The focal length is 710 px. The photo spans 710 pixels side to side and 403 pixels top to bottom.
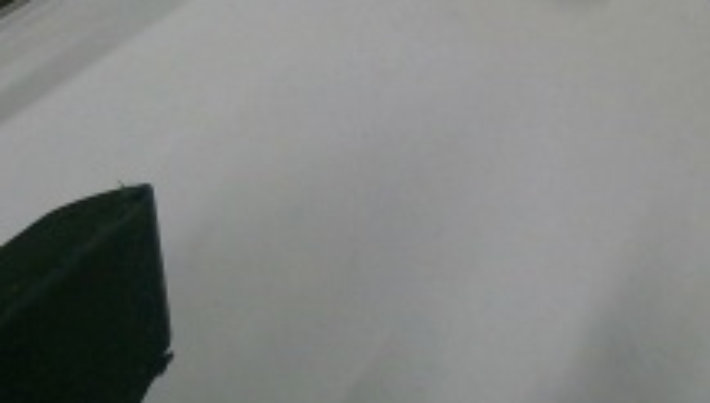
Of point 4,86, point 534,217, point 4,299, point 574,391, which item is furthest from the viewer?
point 4,86

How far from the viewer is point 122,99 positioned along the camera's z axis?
18.1 cm

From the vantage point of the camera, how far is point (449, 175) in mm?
169

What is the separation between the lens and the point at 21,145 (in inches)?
6.82

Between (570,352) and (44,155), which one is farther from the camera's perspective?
(44,155)

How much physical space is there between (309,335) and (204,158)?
0.168ft

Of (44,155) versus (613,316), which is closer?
(613,316)

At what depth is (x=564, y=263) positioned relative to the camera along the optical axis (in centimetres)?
15.5

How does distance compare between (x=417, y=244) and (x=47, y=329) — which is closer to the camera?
(x=47, y=329)

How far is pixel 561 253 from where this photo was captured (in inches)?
6.17

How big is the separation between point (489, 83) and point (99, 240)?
0.131 metres

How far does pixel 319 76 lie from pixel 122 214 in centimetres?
11.4

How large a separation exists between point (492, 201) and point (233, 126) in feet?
0.213

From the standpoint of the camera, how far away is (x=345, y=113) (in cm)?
17.9

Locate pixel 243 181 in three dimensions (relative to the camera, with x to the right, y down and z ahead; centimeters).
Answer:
(-2.5, -0.5, 16.8)

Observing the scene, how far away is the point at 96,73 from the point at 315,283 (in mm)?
82

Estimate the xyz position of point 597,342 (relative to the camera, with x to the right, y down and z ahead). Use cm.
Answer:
(5.1, 2.9, 14.5)

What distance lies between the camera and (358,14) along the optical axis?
199mm

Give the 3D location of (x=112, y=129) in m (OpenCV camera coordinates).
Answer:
(-0.057, -0.017, 0.176)

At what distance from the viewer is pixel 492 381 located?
141 millimetres

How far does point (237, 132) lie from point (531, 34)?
0.086 m

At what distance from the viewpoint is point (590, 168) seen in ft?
0.557

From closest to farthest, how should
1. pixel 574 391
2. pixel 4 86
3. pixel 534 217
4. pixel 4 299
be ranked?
pixel 4 299, pixel 574 391, pixel 534 217, pixel 4 86
